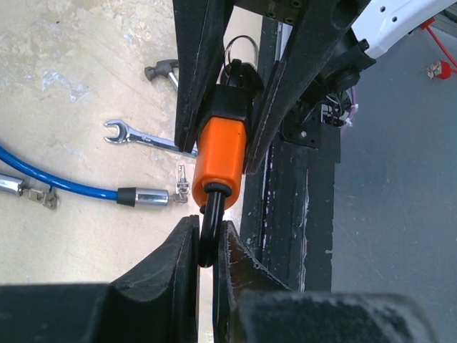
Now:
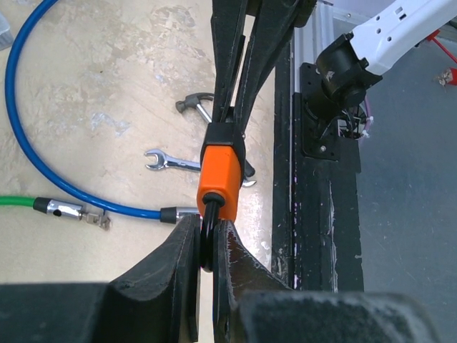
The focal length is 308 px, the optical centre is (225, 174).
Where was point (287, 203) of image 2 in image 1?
[260, 190]
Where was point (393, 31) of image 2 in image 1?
[399, 11]
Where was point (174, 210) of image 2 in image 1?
[133, 191]
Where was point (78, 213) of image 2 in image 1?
[17, 188]
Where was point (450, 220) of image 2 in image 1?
[422, 218]
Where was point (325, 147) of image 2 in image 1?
[306, 133]
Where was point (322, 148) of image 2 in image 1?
[303, 134]
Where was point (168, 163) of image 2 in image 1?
[131, 137]
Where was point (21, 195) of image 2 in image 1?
out of view
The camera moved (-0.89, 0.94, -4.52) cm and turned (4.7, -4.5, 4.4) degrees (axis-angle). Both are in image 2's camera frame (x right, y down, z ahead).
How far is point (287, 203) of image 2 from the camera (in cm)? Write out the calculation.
In image 1: (260, 190)
Lens distortion: small
Corrected for the turn = (260, 190) rotated by (-4.7, 4.5, -4.4) degrees = (287, 212)
Parallax in y = 212 − 203 = 9 px, too small to triangulate
Depth by eye ≈ 49.1 cm
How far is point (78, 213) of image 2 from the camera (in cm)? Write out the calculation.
In image 1: (17, 188)
Lens distortion: small
Corrected for the turn = (17, 188) rotated by (-4.7, 4.5, -4.4) degrees = (51, 227)
Parallax in x = 51 − 78 = -27 px
Pixels from centre = 51 − 225 = -174 px
Depth = (focal length × move right − pixels from centre × move ahead) / parallax = (308 × (-0.89) − (-174) × (-4.52)) / (-27) = (-274.12 − 786.48) / (-27) = -1060.6 / (-27) = 39.3 cm
